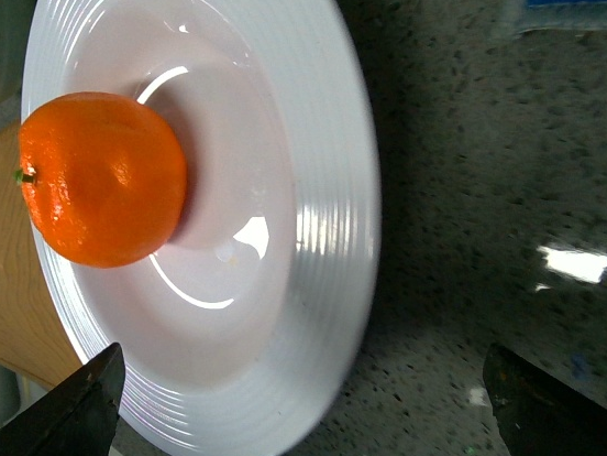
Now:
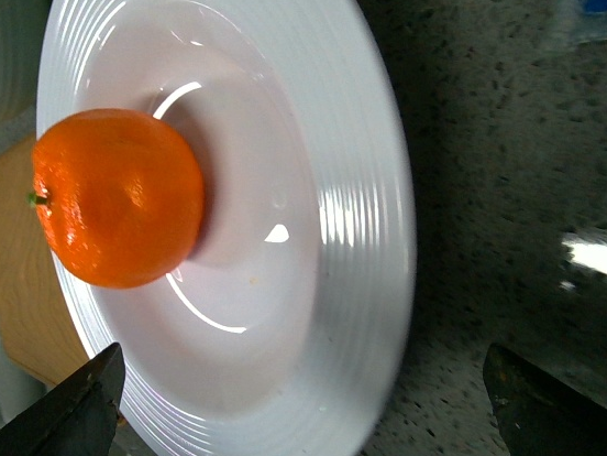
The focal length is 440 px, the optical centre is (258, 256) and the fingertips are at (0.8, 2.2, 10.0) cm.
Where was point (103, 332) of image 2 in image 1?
[86, 315]
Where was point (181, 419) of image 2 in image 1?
[159, 393]
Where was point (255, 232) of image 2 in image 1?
[234, 217]
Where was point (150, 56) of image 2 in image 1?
[137, 42]
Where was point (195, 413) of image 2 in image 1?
[172, 388]
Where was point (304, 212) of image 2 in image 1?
[282, 199]
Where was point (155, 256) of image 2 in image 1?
[139, 235]
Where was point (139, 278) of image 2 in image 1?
[122, 257]
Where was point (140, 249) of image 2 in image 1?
[124, 227]
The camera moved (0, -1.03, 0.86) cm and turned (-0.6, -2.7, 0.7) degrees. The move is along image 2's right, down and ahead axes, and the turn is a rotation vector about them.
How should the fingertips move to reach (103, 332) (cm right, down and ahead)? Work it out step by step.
Same point in image 1: (86, 315)
Lens distortion: small
Corrected for the turn = (86, 315) rotated by (0.6, 2.7, -0.7) degrees = (110, 311)
Shift in y = 311 − 332 = -21 px
Pixels from centre = 311 − 256 = 55 px
Depth = (focal length × move down − pixels from centre × move ahead) / shift = (440 × (-1.03) − 55 × 0.86) / (-21) = (-453.2 − 47.3) / (-21) = -500.5 / (-21) = 23.8 cm
Right of the camera = (x − centre x) × depth / focal length = (103 − 258) × 23.8 / 440 = -8.4 cm
Down from the camera = (y − centre y) × depth / focal length = (332 − 256) × 23.8 / 440 = 4.1 cm
Offset = (right, down, depth) − fingertips = (-8.4, 4.1, 23.8) − (0.8, 2.2, 10.0) = (-9.2, 1.9, 13.8) cm
If I closed now, would that point be between the fingertips? no
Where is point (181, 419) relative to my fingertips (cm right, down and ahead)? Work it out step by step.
Same point in image 1: (159, 393)
Lens distortion: small
Corrected for the turn = (159, 393) rotated by (0.6, 2.7, -0.7) degrees = (182, 388)
Shift in y = 388 − 419 = -31 px
Pixels from centre = 388 − 256 = 132 px
Depth = (focal length × move down − pixels from centre × move ahead) / shift = (440 × (-1.03) − 132 × 0.86) / (-31) = (-453.2 − 113.52) / (-31) = -566.72 / (-31) = 18.3 cm
Right of the camera = (x − centre x) × depth / focal length = (181 − 258) × 18.3 / 440 = -3.2 cm
Down from the camera = (y − centre y) × depth / focal length = (419 − 256) × 18.3 / 440 = 6.8 cm
Offset = (right, down, depth) − fingertips = (-3.2, 6.8, 18.3) − (0.8, 2.2, 10.0) = (-4.0, 4.6, 8.3) cm
If I closed now, would that point be between the fingertips? no
